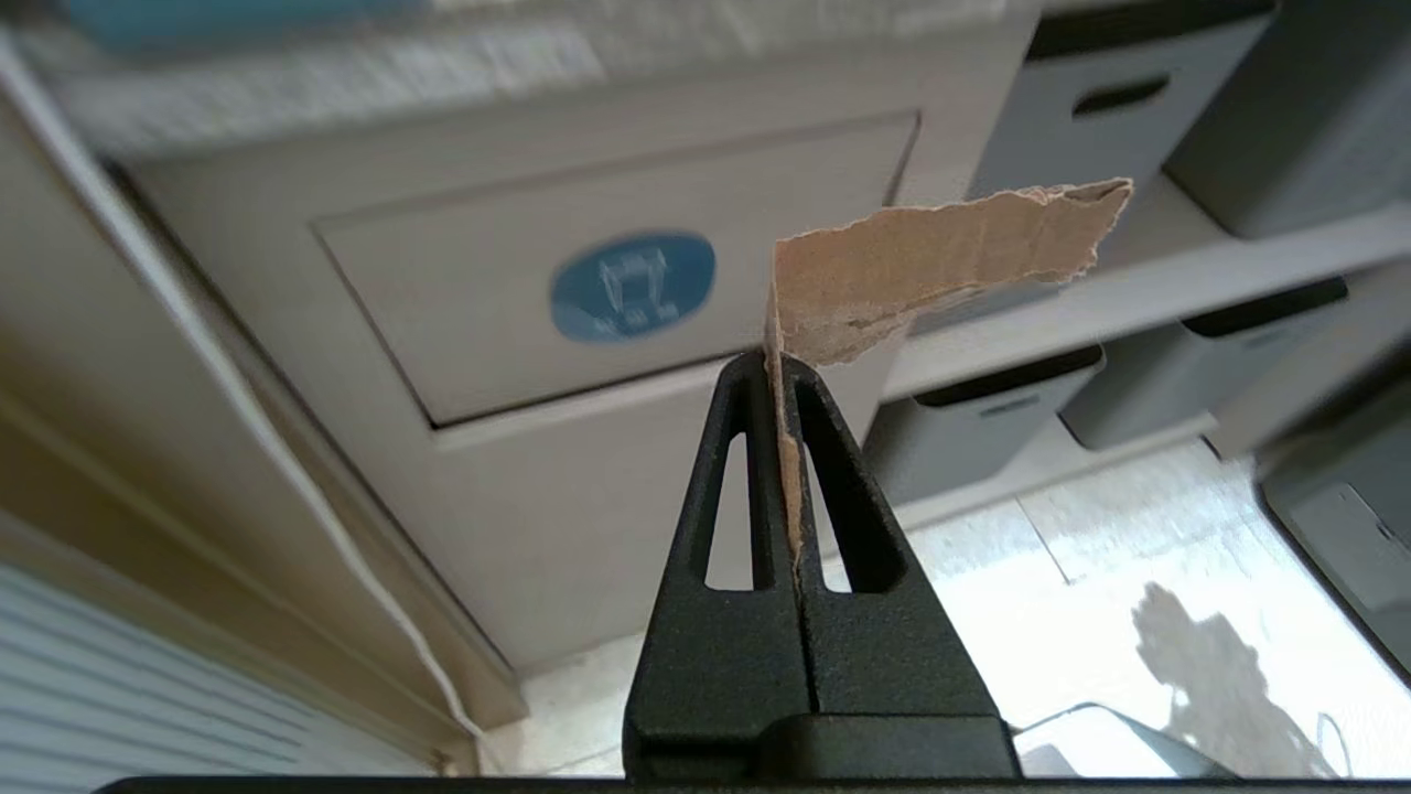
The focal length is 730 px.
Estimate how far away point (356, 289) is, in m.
0.342
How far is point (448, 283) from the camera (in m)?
0.363
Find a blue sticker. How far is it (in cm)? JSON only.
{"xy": [634, 285], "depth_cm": 41.7}
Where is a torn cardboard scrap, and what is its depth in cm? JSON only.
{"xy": [874, 271], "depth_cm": 10.9}
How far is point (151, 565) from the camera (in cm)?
34.3
